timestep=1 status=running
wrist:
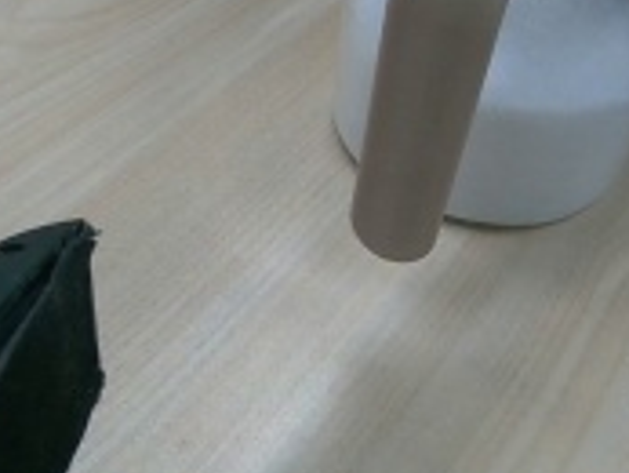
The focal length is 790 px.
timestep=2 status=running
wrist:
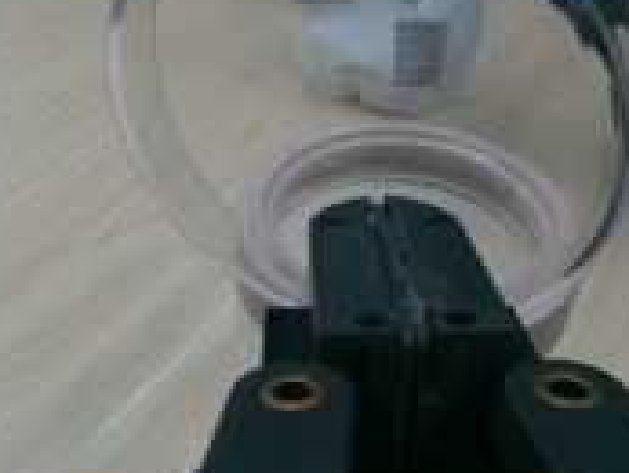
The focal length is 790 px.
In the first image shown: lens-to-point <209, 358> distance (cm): 16.5
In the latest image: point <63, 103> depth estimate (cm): 37.7
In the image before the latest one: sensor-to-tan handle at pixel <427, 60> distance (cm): 12.4
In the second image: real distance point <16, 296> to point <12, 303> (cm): 0.4
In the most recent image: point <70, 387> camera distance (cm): 25.2
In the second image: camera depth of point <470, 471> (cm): 8.1
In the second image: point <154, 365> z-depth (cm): 26.1
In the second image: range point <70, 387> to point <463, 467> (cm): 19.6
